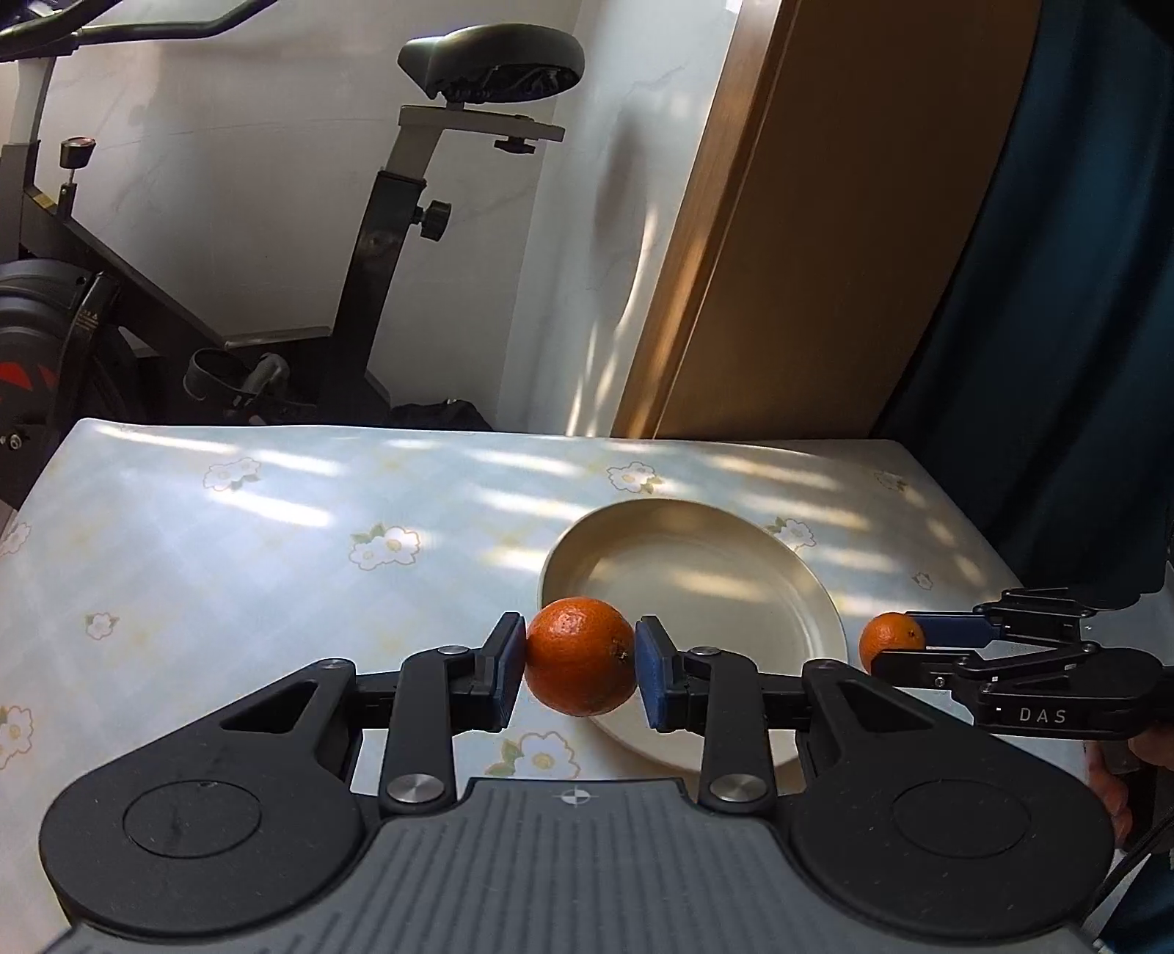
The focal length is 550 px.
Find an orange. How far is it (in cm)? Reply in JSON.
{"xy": [580, 647], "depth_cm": 14.5}
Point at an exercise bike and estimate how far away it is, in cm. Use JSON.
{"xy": [148, 389], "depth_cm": 61.7}
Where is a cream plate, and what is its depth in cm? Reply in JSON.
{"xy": [719, 581], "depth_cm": 36.1}
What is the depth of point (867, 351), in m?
0.517
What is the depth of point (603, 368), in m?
0.631
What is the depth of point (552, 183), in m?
0.787
